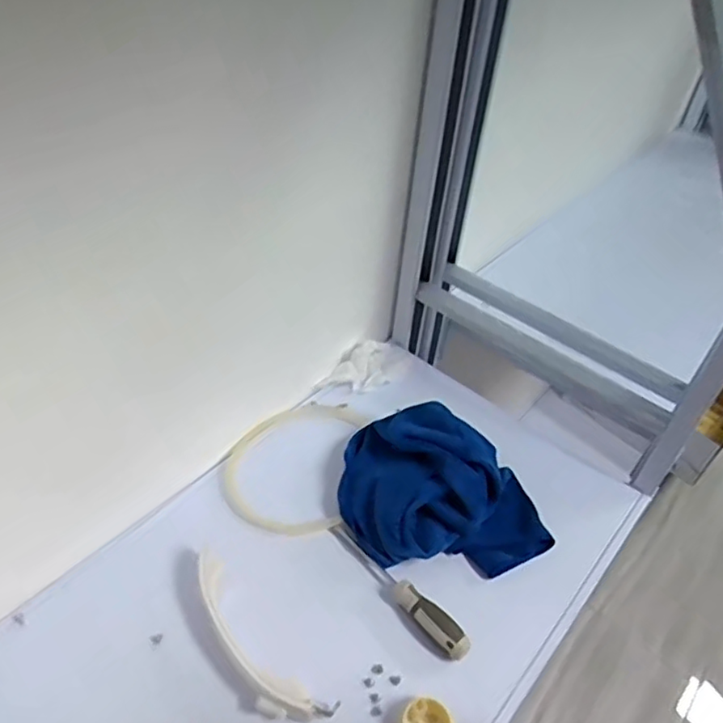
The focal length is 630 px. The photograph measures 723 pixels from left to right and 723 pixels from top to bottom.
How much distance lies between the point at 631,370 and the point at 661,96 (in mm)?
315

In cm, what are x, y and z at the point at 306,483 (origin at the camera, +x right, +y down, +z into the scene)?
(-6.6, 14.4, 74.4)

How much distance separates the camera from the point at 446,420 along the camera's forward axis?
0.70 m

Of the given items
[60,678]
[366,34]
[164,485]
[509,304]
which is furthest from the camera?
[509,304]

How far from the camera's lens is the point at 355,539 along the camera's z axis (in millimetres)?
668

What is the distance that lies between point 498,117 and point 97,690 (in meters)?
0.87

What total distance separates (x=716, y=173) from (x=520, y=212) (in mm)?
454

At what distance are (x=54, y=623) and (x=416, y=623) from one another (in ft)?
1.11

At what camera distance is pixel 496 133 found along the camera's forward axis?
958mm

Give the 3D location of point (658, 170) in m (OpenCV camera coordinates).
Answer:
(0.349, -0.225, 0.736)

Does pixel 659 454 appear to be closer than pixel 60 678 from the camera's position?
No

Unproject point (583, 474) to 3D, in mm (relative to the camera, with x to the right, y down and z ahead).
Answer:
(284, 144, 802)

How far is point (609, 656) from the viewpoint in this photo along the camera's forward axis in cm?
169.1

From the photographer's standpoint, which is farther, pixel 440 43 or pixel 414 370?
pixel 414 370

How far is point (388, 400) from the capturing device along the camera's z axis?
0.84m

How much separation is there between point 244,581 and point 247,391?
235mm

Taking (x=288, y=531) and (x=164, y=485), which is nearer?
(x=288, y=531)

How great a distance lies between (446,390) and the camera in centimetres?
88.5

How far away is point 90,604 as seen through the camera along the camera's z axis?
595mm

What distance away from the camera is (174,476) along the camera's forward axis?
782 mm

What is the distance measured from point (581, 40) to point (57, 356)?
2.332 feet

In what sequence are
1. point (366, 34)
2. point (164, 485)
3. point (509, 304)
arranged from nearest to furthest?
1. point (366, 34)
2. point (164, 485)
3. point (509, 304)

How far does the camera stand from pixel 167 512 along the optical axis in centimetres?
66.9
